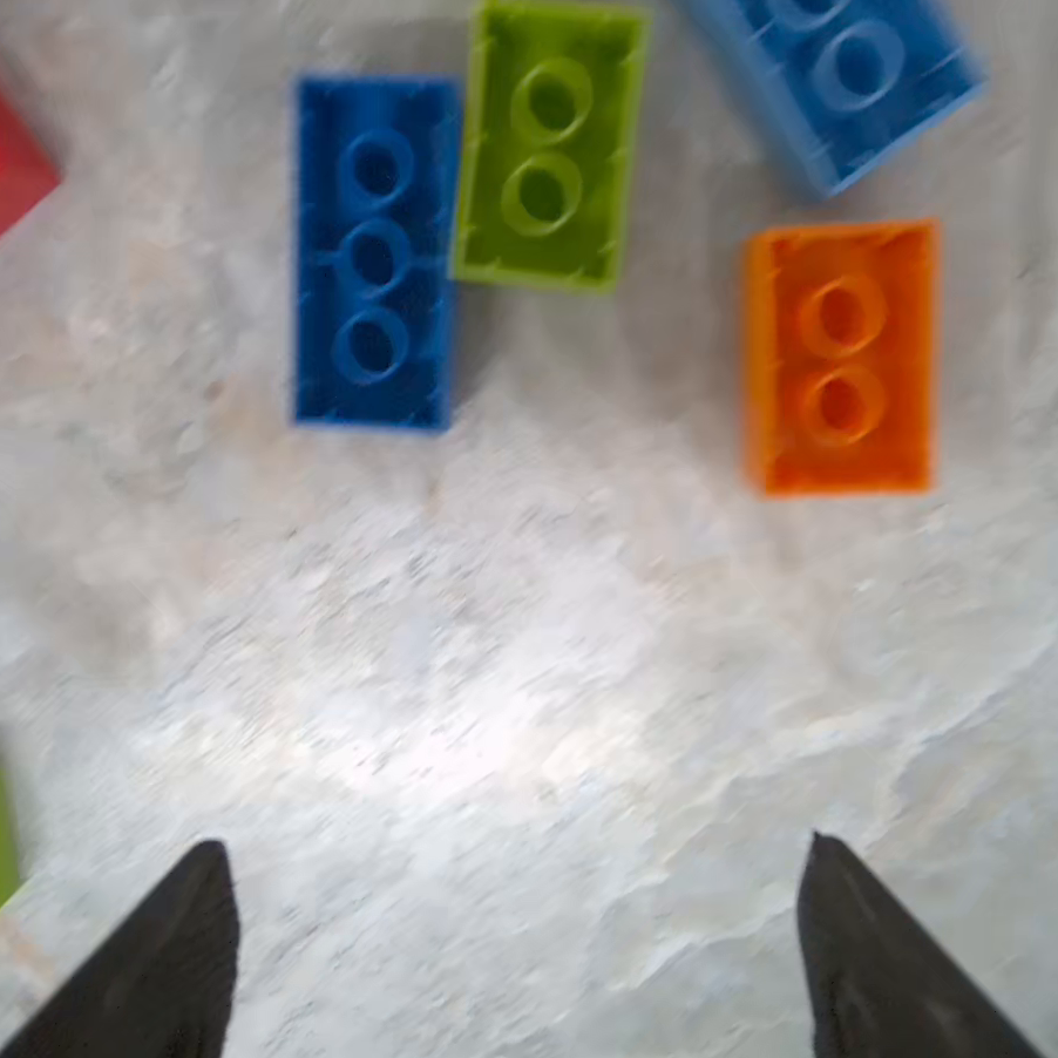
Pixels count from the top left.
Q: If a vertical crop line were drawn between the upside-down blue brick seen at (378, 249) and the upside-down lime brick seen at (550, 147), which side, right or left, should you keep to retain the upside-down lime brick seen at (550, 147)?
A: right
Q: After an up-down flip of the picture, where would the upside-down blue brick seen at (378, 249) sit relative to the upside-down lime brick seen at (550, 147): right or left?
A: left
